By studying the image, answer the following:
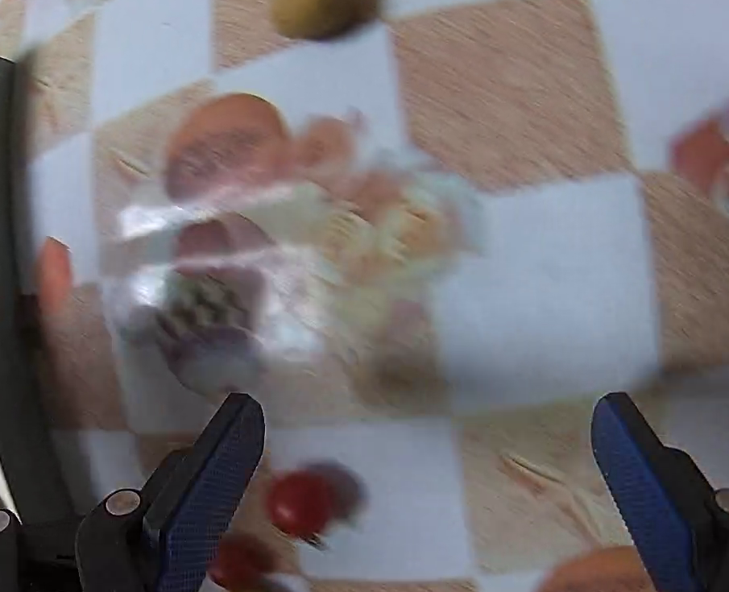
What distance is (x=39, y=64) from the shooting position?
0.634ft

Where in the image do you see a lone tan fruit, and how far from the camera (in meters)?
[309,2], 0.130 meters

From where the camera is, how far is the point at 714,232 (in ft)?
0.393

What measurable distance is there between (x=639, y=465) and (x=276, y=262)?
122mm

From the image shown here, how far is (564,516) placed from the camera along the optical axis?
0.459ft

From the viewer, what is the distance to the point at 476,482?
0.483ft

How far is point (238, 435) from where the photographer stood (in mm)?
101

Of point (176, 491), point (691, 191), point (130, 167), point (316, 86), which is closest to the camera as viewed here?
point (176, 491)

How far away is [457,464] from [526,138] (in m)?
0.102

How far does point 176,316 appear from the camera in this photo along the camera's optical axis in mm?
174

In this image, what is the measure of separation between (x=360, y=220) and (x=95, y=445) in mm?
159

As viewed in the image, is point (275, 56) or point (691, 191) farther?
point (275, 56)

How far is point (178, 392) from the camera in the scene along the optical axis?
0.580ft

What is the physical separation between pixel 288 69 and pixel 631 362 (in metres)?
0.145

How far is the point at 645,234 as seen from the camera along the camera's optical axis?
12.6 cm

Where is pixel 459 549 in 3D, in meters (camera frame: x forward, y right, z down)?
(0.151, 0.030, 0.087)

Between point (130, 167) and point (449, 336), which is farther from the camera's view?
point (130, 167)

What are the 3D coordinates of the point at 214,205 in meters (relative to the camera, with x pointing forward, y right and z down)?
(0.165, -0.053, -0.031)

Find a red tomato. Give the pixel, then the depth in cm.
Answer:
(298, 502), 14.6 cm
